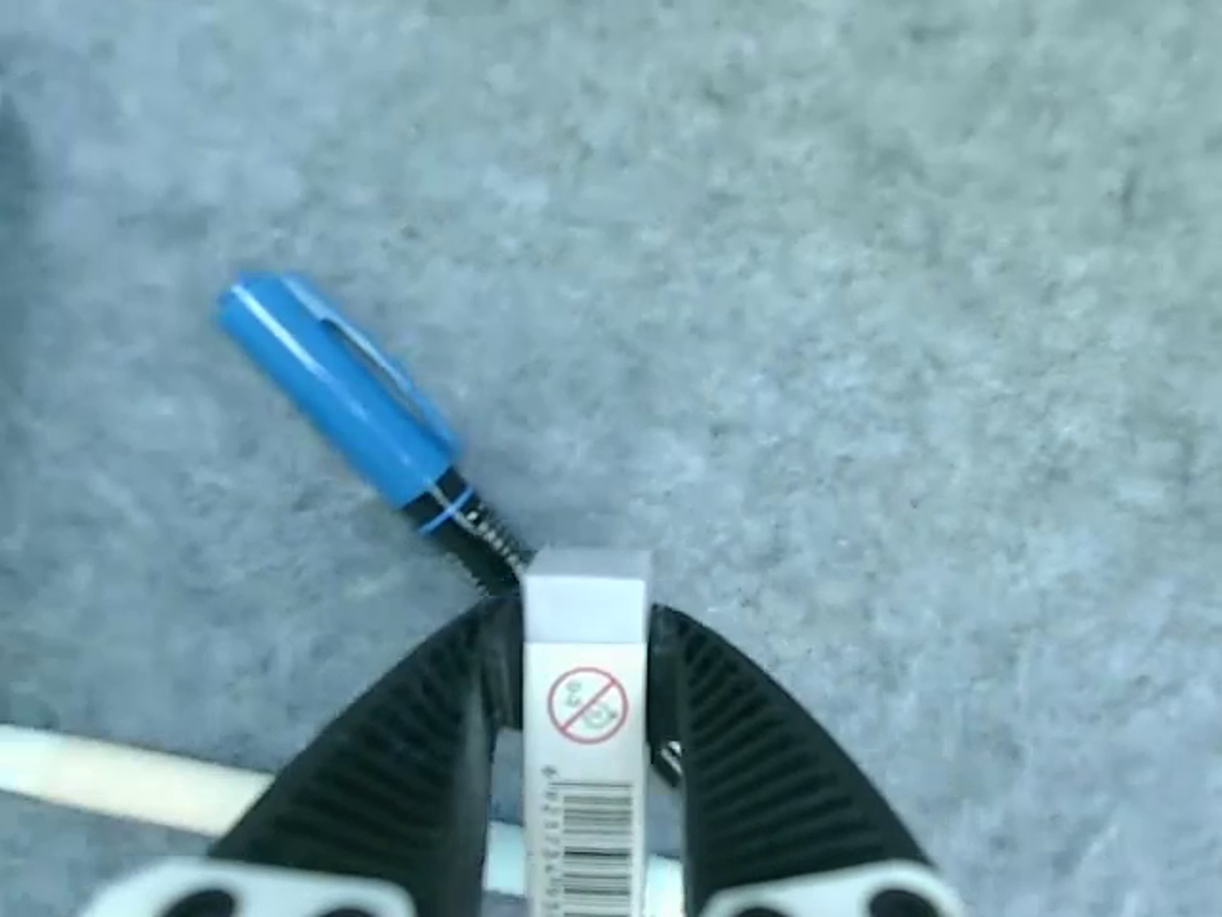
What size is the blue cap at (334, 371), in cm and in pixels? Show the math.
True span ≈ 4.1 cm
Edge pixels: (244, 276), (436, 479)
Span in pixels = √((436 - 244)² + (479 - 276)²) = 279 px
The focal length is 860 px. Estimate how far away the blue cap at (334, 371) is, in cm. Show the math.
Depth = focal length × true span / span in pixels = 860 × 4.1 / 279 = 12.6 cm
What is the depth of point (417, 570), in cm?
15.0
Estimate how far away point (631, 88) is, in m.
0.123
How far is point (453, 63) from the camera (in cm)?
12.3
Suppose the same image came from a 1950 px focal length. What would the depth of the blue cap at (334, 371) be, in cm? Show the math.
Depth = focal length × true span / span in pixels = 1950 × 4.1 / 279 = 28.7 cm
